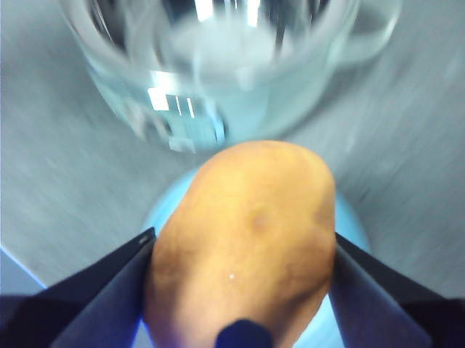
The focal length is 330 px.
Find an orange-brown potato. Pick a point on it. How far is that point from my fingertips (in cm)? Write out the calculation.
Where the fingertips would meet: pixel (238, 236), depth ≈ 13.4 cm
Orange-brown potato: pixel (244, 249), depth ≈ 8.6 cm
Forward = object depth - fingertip depth = 8.6 - 13.4 = -4.8 cm
Right of the fingertips ≈ 0.2 cm
Down from the fingertips ≈ -0.6 cm
Distance = √(forward² + right² + down²) = √((-4.8)² + 0.2² + (-0.6)²) = 4.8 cm
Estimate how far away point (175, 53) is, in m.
0.34
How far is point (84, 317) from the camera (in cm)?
7.6
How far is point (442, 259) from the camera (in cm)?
30.0
